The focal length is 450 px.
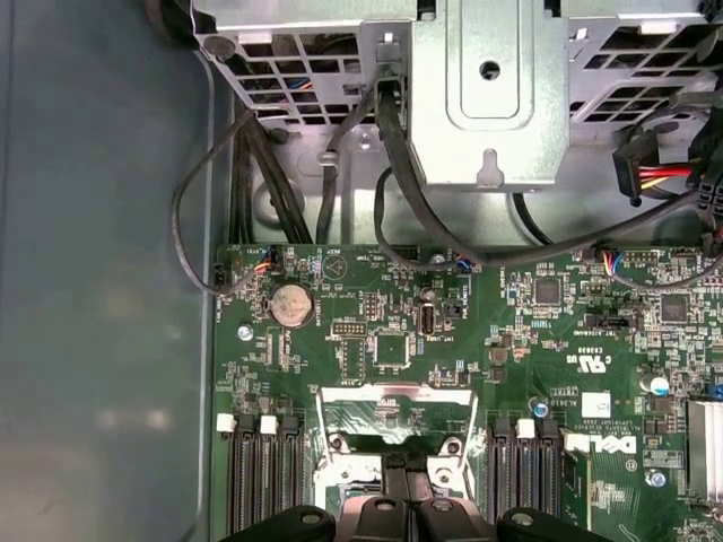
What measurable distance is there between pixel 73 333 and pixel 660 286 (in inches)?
9.25

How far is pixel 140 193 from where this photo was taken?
6.44 inches

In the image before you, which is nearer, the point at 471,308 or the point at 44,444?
the point at 44,444

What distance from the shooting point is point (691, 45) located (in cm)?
15.3

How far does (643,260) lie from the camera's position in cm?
21.0

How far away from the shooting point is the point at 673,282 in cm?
20.4

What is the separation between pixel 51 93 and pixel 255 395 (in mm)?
151

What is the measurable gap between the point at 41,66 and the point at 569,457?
9.24 inches

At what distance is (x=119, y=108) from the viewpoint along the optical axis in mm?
150

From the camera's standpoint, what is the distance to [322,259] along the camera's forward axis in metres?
0.22

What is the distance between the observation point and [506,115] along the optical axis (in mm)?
136

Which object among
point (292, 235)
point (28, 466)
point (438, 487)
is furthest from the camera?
point (292, 235)

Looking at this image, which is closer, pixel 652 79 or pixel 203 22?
pixel 203 22

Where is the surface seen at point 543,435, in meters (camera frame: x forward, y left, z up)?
(0.192, -0.079, -0.068)

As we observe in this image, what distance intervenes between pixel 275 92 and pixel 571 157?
0.15 metres

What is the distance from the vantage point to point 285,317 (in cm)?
21.5

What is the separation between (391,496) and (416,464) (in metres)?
0.02

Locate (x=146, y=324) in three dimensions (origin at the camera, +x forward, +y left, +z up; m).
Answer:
(0.168, 0.081, -0.018)

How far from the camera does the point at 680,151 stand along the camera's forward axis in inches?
8.79

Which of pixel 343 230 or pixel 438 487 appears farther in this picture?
pixel 343 230

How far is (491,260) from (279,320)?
10.3cm

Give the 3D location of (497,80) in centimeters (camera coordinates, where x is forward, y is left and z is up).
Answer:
(13.7, -4.2, 6.1)

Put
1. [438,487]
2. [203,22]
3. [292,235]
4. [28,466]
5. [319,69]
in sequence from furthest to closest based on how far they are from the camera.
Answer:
[292,235] > [438,487] > [319,69] > [203,22] > [28,466]
